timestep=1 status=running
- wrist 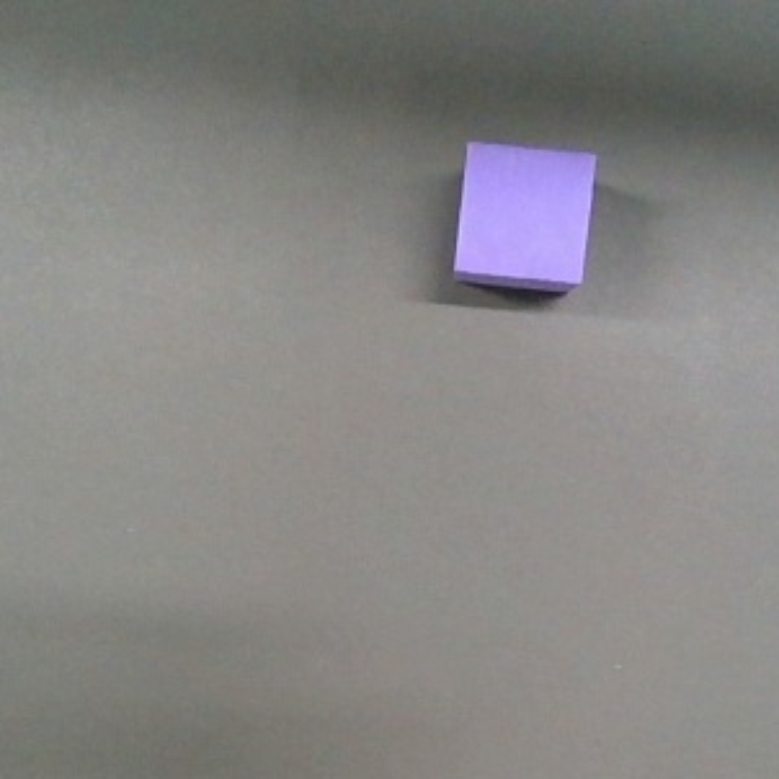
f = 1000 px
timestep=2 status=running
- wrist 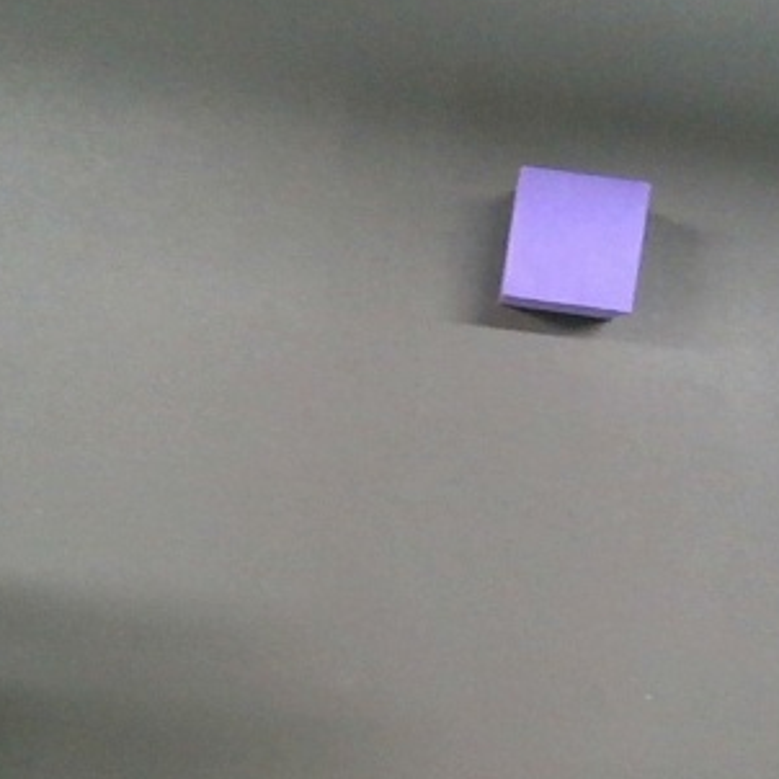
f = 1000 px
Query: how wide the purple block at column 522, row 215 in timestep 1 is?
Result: 6.2 centimeters
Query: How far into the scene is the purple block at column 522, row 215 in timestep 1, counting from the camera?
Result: 47.0 centimeters
